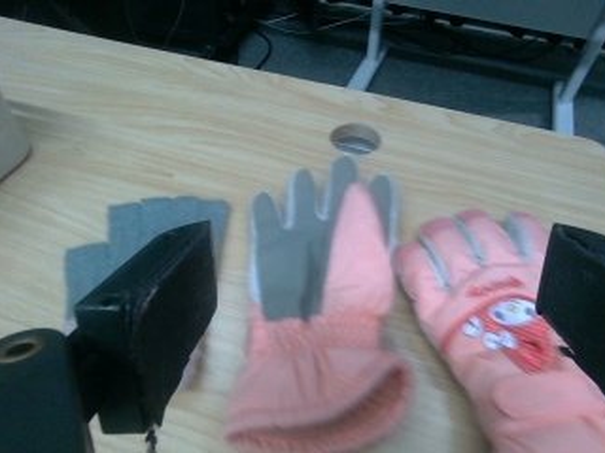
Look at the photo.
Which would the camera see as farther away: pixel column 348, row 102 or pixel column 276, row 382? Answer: pixel column 348, row 102
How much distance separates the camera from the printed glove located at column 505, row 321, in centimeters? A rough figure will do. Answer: 23
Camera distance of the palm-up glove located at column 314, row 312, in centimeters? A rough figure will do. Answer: 24
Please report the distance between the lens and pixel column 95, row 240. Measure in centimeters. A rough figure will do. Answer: 33
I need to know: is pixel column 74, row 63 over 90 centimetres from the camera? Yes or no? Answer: no
